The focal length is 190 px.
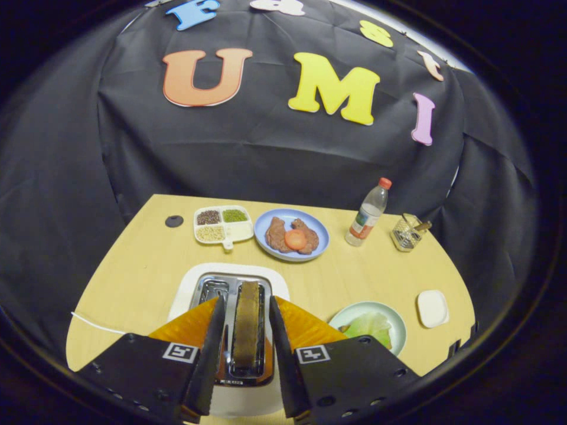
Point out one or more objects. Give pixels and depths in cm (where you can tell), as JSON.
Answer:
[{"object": "worktop", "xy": [134, 277], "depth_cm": 27.6}, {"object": "bread slice", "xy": [247, 324]}]

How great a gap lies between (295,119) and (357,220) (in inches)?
17.91

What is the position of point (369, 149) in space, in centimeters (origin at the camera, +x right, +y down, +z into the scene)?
(38.0, -30.6, 71.6)

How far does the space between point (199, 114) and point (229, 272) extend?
0.628 meters

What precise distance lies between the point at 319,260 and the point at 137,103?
864 millimetres

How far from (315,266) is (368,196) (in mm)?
253

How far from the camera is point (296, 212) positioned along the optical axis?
0.587m

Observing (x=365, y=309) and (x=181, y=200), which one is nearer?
(x=365, y=309)

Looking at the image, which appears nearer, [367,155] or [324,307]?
[324,307]

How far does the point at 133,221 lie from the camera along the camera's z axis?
0.424 meters

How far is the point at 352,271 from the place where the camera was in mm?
448

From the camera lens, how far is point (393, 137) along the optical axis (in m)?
0.685

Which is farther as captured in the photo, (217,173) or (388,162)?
(388,162)

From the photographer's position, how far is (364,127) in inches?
25.89

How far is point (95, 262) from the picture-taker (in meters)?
0.461

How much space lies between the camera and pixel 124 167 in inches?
21.53

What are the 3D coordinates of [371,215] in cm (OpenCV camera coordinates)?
(24.2, 0.7, 47.7)

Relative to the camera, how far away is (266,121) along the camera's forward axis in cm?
60.7
